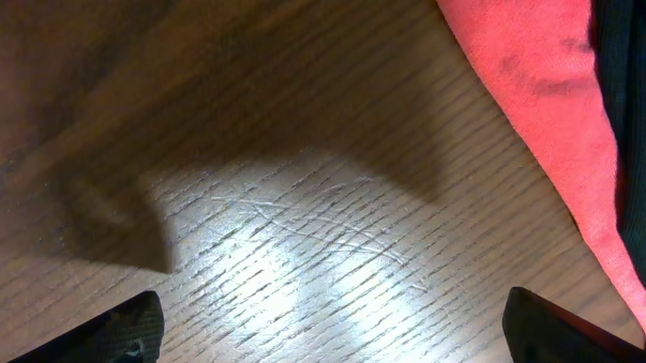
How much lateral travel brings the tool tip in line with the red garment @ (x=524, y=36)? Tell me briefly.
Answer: About 5.5 centimetres to the right.
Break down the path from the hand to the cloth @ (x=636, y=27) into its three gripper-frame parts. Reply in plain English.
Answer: Roughly 8.7 centimetres to the right, 7.3 centimetres up and 3.7 centimetres forward.
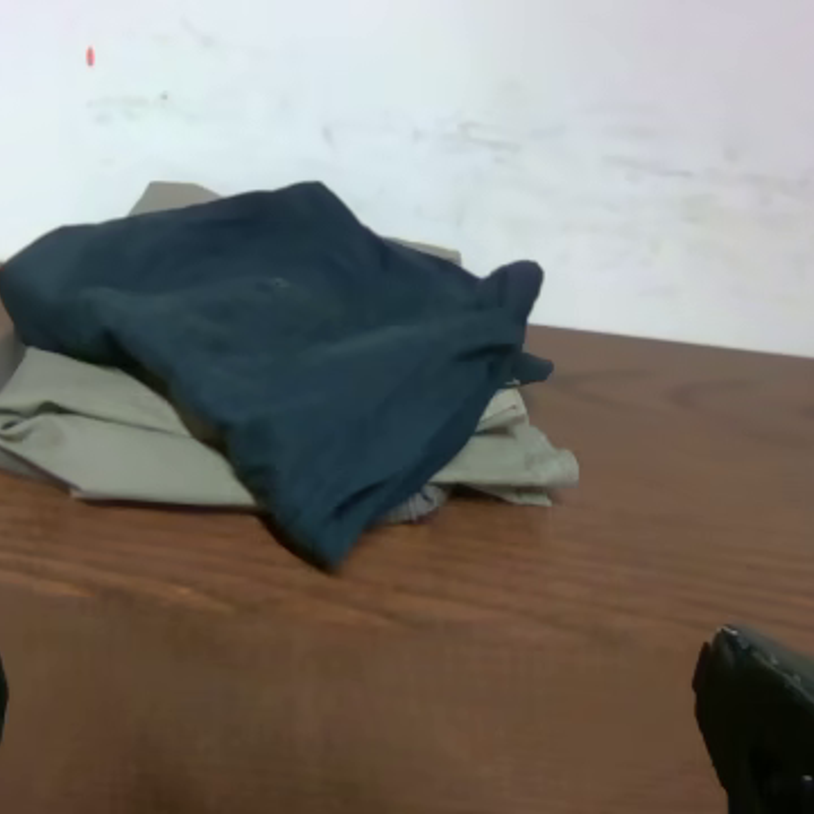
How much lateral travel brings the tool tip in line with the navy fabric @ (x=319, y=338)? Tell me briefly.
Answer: About 1.8 centimetres to the left.
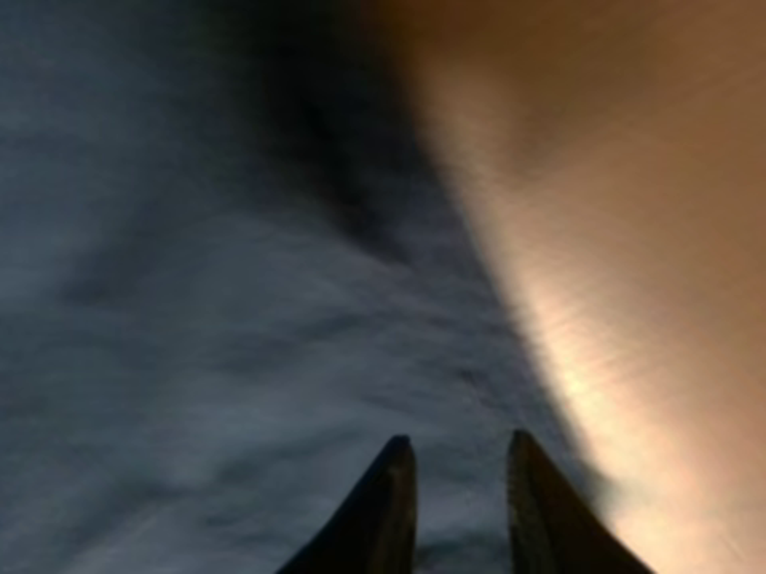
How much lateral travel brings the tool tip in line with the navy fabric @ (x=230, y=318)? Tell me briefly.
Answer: About 6.3 centimetres to the left.
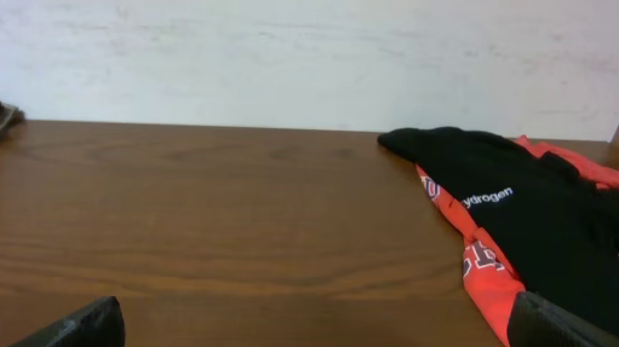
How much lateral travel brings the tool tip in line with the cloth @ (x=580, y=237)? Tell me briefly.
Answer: About 24.9 centimetres to the right.
